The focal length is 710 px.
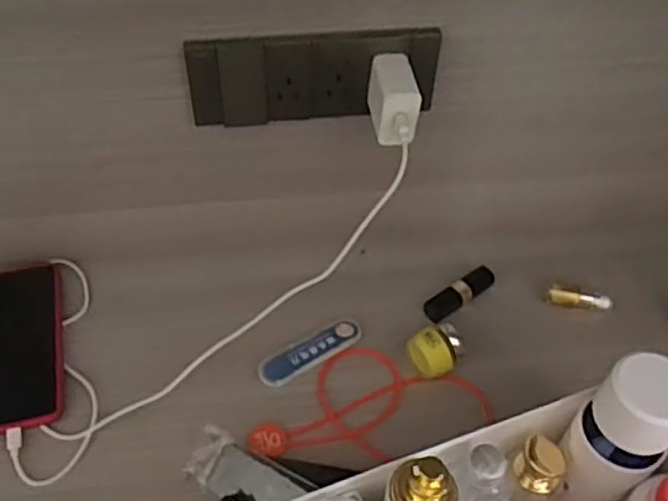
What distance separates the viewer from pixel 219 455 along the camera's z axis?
55.5 centimetres

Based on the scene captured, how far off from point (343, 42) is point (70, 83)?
23.4 cm

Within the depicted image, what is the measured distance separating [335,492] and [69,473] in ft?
0.77

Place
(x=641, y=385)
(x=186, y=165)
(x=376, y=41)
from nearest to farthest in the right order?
(x=641, y=385)
(x=376, y=41)
(x=186, y=165)

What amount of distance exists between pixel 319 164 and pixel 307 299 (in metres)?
0.13

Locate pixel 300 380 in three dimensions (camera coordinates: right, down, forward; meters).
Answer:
(-0.029, 0.112, 0.611)

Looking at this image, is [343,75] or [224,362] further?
[224,362]

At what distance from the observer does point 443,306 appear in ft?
2.16

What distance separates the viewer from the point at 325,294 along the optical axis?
0.66m

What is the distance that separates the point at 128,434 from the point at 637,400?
0.38 metres

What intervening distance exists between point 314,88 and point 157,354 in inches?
10.60

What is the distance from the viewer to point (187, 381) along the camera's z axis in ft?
1.96

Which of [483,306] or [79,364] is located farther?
[483,306]

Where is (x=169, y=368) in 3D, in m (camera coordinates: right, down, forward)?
(-0.143, 0.103, 0.619)

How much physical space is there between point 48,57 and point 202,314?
25.6 centimetres

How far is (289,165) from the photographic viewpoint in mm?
669

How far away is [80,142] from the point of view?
62.0cm

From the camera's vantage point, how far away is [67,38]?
0.58 m

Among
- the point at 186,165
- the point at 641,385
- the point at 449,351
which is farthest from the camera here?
the point at 186,165

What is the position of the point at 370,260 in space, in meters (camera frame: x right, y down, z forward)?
(0.035, 0.010, 0.694)

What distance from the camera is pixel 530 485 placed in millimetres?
500

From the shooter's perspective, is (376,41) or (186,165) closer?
(376,41)

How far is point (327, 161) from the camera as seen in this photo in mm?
665
